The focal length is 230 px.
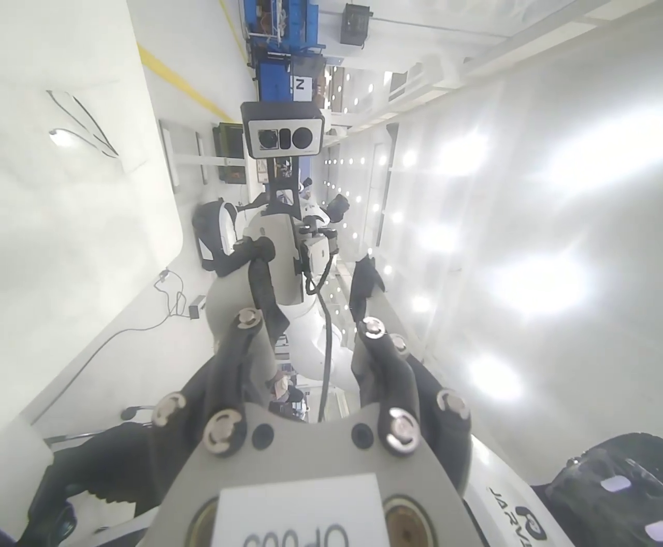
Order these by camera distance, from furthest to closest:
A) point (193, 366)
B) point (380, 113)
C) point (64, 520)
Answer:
point (380, 113) → point (193, 366) → point (64, 520)

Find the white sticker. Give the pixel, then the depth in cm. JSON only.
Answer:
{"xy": [296, 510], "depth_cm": 4.6}

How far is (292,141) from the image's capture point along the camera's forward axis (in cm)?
19.7

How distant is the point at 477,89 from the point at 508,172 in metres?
1.90

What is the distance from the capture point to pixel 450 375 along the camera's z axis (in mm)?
5124

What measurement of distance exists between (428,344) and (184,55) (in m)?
6.46

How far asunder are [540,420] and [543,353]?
3.628 ft

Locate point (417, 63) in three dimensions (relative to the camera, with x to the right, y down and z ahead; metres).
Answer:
(2.159, -4.572, 5.081)

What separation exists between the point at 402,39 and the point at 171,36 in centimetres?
494.4

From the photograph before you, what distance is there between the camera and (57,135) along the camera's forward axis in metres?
0.25

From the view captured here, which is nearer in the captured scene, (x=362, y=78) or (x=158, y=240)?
(x=158, y=240)

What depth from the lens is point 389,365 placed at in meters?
0.08

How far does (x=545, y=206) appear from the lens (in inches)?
145.62

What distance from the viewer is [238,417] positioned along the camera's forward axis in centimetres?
6.2

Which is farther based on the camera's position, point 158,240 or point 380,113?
point 380,113

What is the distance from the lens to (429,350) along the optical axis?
5.61 meters

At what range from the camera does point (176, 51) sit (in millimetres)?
1935

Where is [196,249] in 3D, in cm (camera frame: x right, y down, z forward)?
(-120.3, -21.4, 227.2)
